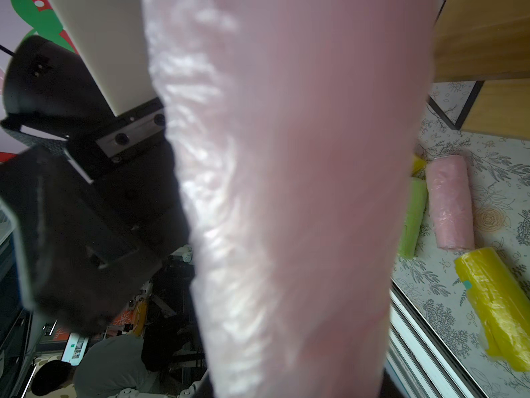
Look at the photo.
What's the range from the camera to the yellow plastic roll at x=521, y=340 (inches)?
10.3 in from the camera.
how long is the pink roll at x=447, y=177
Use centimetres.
Probably 14.4 cm.
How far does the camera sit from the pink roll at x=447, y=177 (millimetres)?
Looks like 367 mm.
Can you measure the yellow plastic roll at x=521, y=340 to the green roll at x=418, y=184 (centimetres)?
Estimated: 23.2 cm.
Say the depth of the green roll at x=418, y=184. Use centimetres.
40.7 cm, roughly.
